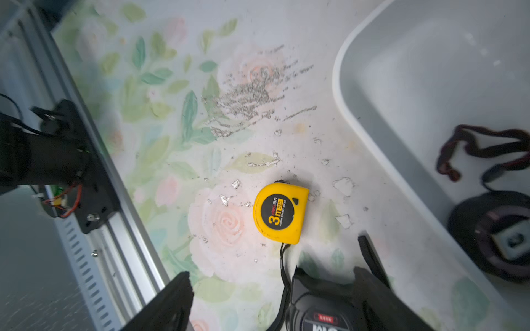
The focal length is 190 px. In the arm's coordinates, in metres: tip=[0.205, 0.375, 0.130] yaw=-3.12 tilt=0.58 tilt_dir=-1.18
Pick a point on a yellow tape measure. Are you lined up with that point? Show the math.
Yellow tape measure: pixel (280, 213)
Spot straight below the gripper: (290, 233)
Error right in the picture ≈ -0.011 m
Error up in the picture ≈ 0.018 m
Picture right, in the arm's axes = (cos(yaw), sin(yaw)) = (cos(-3.12), sin(-3.12)) = (-1.000, -0.022)
Picture up, in the arm's axes = (-sin(yaw), cos(yaw)) = (0.022, -1.000)
Move = error right × picture right + error up × picture up = -0.011 × (-1.000, -0.022) + 0.018 × (0.022, -1.000) = (0.011, -0.018) m
Goal = tip + move = (0.205, 0.375) + (0.011, -0.018) = (0.216, 0.357) m
Distance to move = √(0.011² + (-0.018)²) = 0.021 m
Lined up (within 0.02 m)? 0.021 ≥ 0.02, so no
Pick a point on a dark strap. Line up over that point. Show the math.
Dark strap: pixel (482, 149)
Spot straight below the gripper: (290, 233)
Error right in the picture ≈ 0.178 m
Error up in the picture ≈ 0.078 m
Picture right, in the arm's axes = (cos(yaw), sin(yaw)) = (cos(-3.12), sin(-3.12)) = (-1.000, -0.022)
Picture up, in the arm's axes = (-sin(yaw), cos(yaw)) = (0.022, -1.000)
Move = error right × picture right + error up × picture up = 0.178 × (-1.000, -0.022) + 0.078 × (0.022, -1.000) = (-0.176, -0.082) m
Goal = tip + move = (0.205, 0.375) + (-0.176, -0.082) = (0.029, 0.293) m
Distance to move = √((-0.176)² + (-0.082)²) = 0.194 m
Lined up already (within 0.02 m)? 0.194 ≥ 0.02, so no
